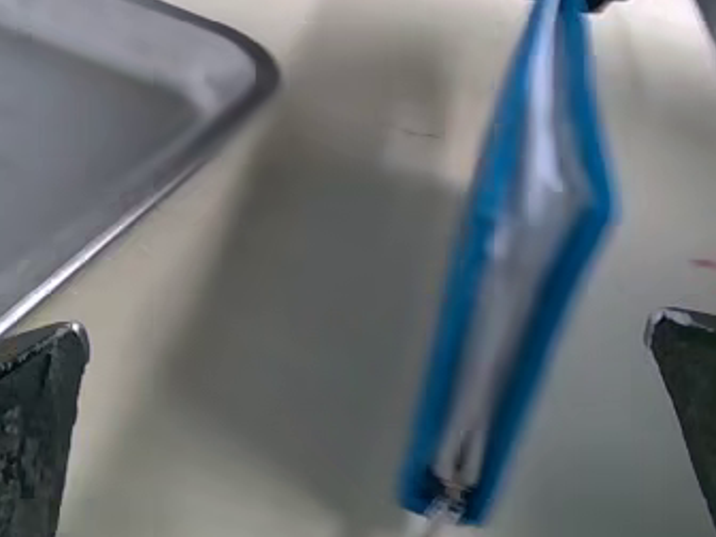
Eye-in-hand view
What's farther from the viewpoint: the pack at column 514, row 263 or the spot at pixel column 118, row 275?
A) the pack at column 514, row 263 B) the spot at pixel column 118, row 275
B
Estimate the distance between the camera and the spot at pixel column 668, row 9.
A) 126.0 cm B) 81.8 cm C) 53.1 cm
C
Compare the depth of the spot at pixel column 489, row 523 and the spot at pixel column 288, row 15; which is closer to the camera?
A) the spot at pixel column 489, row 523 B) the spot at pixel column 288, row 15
A
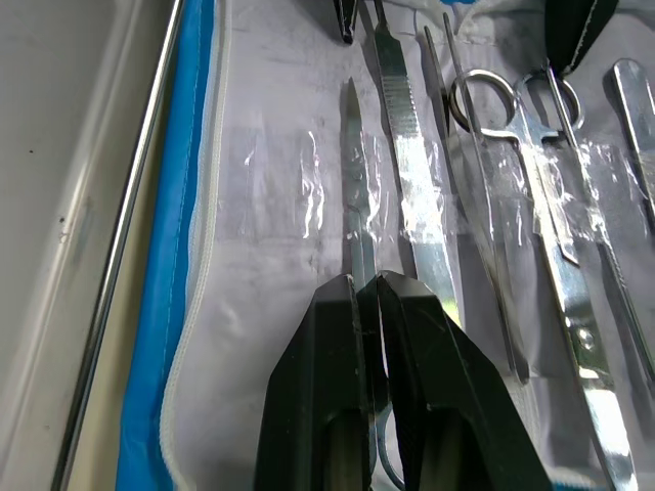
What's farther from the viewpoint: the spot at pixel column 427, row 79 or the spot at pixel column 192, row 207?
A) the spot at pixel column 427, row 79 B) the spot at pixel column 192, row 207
A
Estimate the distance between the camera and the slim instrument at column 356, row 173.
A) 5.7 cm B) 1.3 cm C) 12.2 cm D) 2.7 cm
C
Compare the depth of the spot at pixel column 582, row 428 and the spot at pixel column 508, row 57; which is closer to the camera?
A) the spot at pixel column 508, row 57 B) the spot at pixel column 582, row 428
B
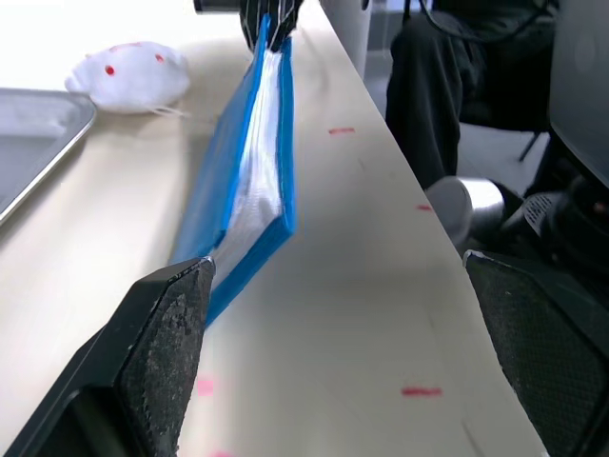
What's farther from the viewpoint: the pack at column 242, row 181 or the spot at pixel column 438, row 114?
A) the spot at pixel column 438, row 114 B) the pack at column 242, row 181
A
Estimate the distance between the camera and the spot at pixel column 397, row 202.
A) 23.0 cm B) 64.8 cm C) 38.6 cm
A
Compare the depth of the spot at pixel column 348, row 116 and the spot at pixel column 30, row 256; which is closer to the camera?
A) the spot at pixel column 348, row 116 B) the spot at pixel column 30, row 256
B
